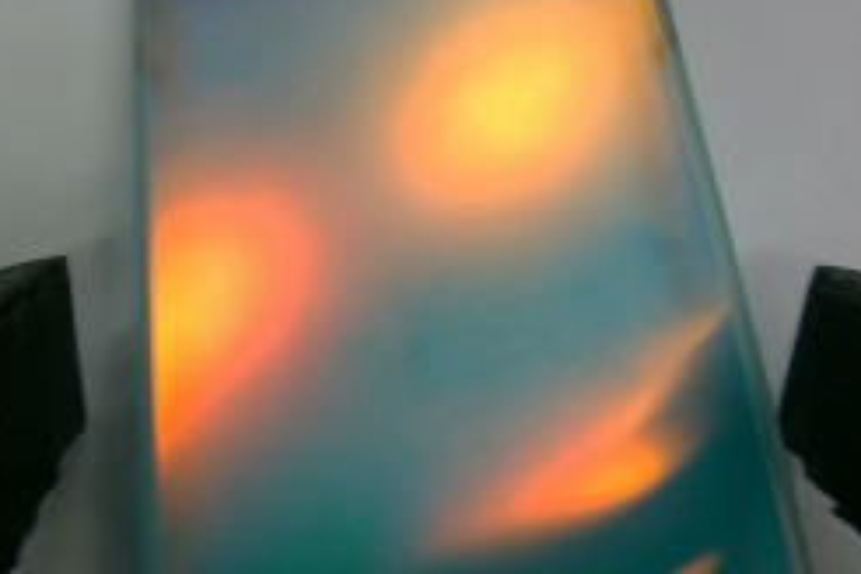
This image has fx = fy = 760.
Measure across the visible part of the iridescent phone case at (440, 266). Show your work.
Real span ≈ 7.7 cm
Endpoints: (151, 272), (728, 261)
Span in the image = √((728 - 151)² + (272 - 261)²) = 577 px
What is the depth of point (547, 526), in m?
0.081
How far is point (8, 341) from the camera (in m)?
0.074
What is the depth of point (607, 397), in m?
0.085
